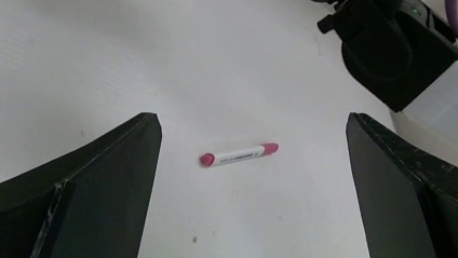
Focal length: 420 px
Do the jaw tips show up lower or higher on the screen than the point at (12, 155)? higher
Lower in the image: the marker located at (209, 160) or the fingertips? the marker located at (209, 160)
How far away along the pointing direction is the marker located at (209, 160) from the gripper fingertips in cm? 11.3
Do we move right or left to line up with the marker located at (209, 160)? left
